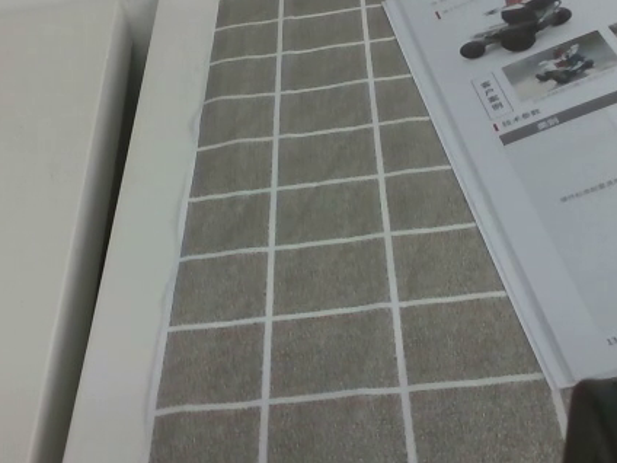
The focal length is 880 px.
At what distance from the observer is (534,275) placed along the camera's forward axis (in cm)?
34.3

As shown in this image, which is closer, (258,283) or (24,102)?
(258,283)

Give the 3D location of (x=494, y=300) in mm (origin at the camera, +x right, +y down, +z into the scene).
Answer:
(71, 26, 338)

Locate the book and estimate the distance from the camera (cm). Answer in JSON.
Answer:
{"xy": [616, 137], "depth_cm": 38.1}

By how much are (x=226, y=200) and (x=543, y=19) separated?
189 millimetres

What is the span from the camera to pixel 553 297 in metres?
0.33

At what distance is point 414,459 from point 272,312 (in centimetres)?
8.7

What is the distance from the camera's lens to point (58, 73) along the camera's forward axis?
52.4 cm

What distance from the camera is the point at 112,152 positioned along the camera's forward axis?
48.6cm

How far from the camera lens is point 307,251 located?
0.37 meters

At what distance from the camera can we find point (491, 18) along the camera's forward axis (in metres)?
0.47

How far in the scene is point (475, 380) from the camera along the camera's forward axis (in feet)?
1.02

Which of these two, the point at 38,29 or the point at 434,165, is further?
the point at 38,29

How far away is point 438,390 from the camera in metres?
0.31

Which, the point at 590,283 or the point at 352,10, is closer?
the point at 590,283

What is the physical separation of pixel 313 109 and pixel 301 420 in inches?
7.44

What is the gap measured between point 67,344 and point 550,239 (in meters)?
0.20

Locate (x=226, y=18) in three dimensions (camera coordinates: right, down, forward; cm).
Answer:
(-5.0, -13.1, 53.6)
